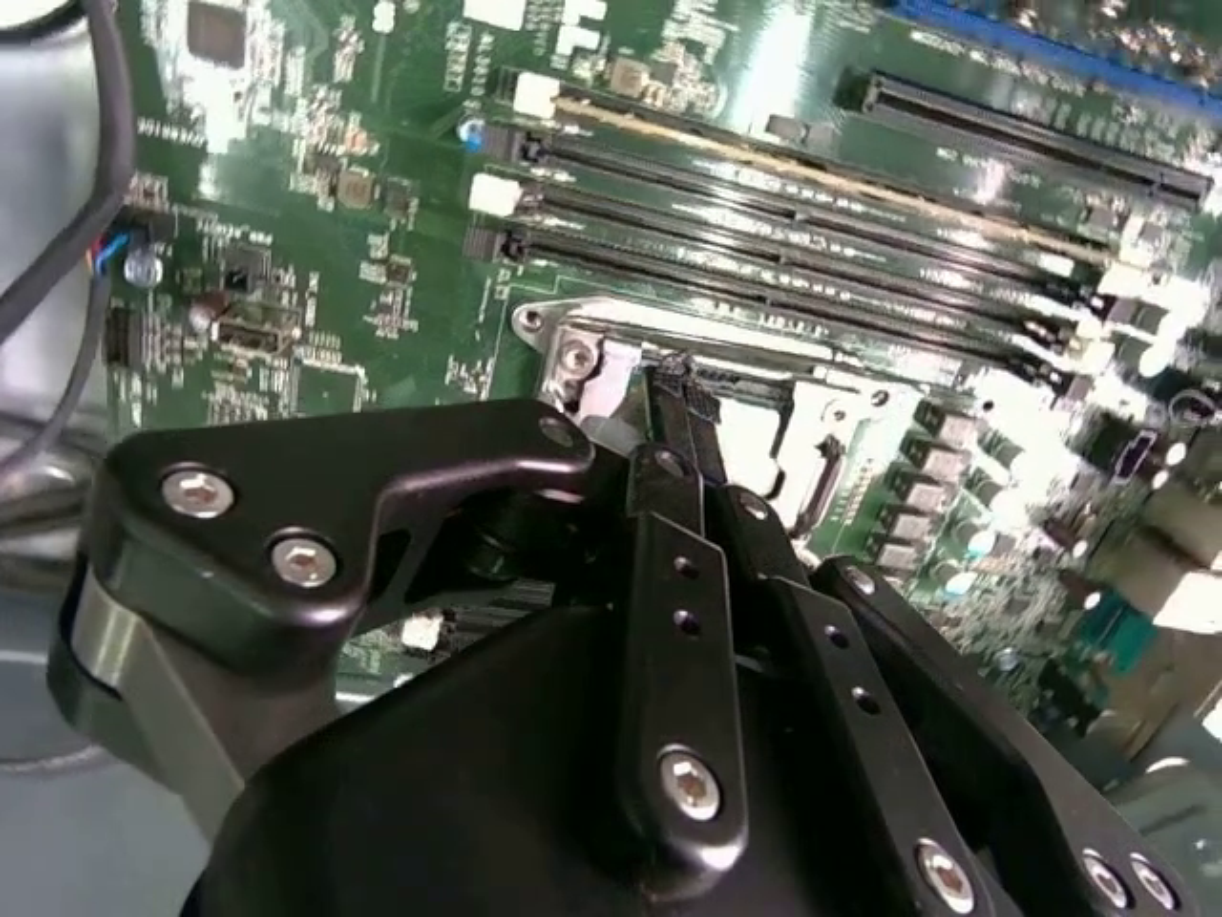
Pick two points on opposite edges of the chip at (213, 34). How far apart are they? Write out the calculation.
Real span ≈ 1.1 cm
Opposite edges: (188, 34), (245, 34)
Apparent span = 245 - 188 = 57 px
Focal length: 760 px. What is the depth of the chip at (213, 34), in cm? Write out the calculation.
Depth = focal length · real span / apparent span = 760 · 1.1 / 57 = 14.7 cm
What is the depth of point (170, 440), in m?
0.08
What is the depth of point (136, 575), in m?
0.07
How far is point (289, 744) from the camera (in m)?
0.07
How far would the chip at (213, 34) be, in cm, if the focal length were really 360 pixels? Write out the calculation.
Depth = focal length · real span / apparent span = 360 · 1.1 / 57 = 6.9 cm
